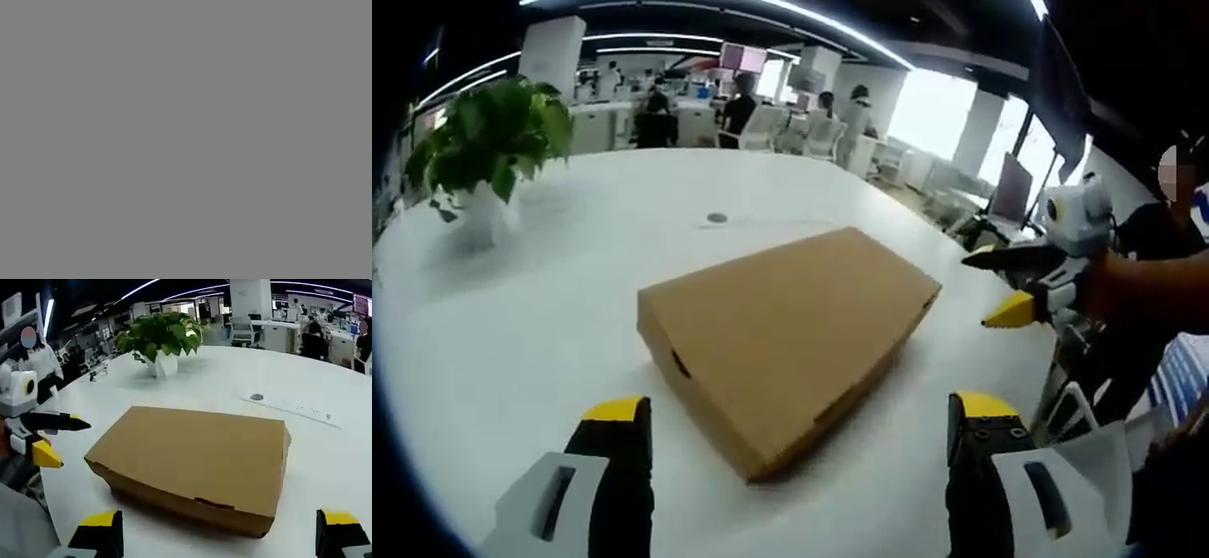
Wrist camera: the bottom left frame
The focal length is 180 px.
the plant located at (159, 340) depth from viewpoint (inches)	25.1
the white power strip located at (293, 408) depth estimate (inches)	15.6
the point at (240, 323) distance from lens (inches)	115.1
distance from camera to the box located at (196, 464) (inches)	7.9
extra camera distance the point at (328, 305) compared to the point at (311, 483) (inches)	126.3
